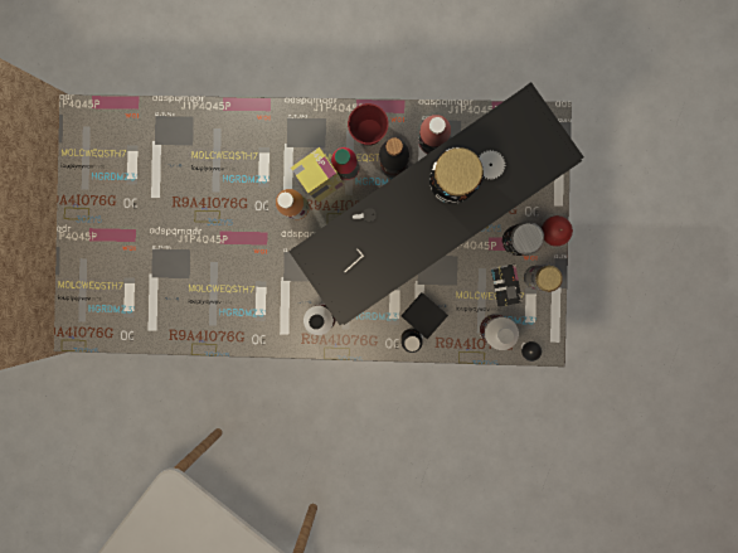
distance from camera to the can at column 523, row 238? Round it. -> 1.4 metres
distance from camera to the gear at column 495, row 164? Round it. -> 1.2 metres
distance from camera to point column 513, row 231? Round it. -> 1.4 metres
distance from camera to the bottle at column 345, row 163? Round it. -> 1.3 metres
